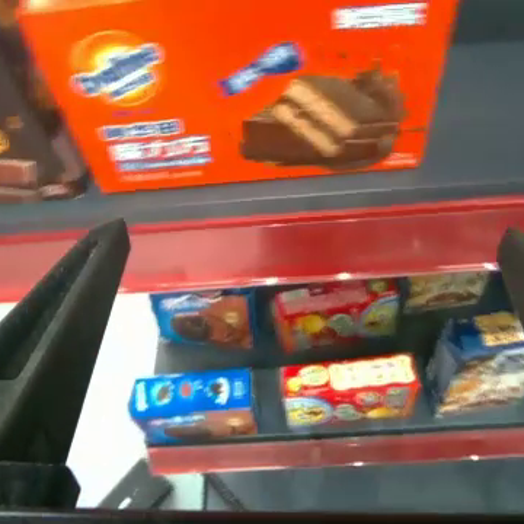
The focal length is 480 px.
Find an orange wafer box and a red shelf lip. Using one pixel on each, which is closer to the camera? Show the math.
Orange wafer box: at (219, 92), depth ~ 19.4 cm
Red shelf lip: at (457, 444), depth ~ 52.0 cm
Compare the depths: 19.4 < 52.0
Closer to the camera: orange wafer box
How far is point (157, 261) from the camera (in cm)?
23.2
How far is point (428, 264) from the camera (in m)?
0.231
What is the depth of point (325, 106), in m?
0.200
